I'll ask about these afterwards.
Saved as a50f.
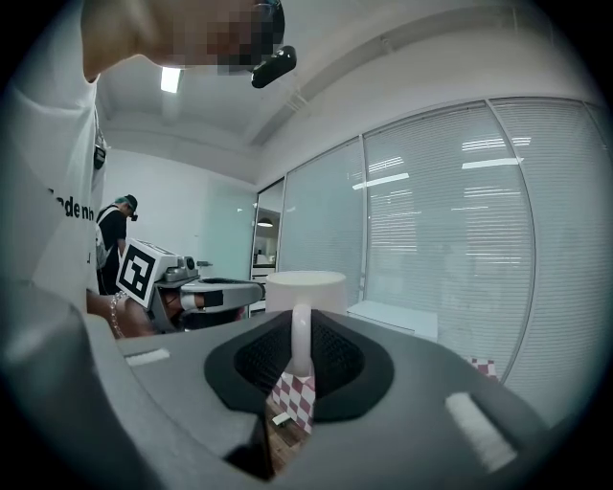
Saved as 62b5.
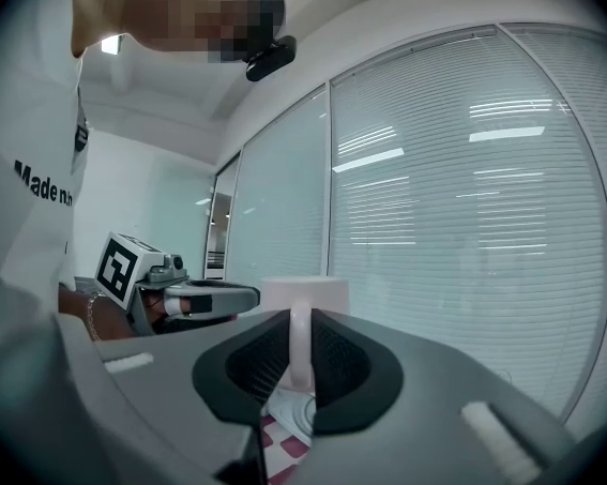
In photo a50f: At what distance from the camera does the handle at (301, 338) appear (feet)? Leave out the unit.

0.3

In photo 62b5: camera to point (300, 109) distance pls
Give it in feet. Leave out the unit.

3.4

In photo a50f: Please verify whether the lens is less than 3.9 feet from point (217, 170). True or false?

false

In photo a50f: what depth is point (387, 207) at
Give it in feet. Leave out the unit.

3.3

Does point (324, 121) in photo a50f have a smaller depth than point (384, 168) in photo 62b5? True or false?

false

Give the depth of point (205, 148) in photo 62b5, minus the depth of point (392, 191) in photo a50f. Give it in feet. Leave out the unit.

4.6

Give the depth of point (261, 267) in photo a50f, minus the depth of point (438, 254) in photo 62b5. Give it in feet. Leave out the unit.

8.3

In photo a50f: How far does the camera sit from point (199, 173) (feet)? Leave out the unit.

7.1

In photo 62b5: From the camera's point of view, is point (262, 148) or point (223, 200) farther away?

point (223, 200)

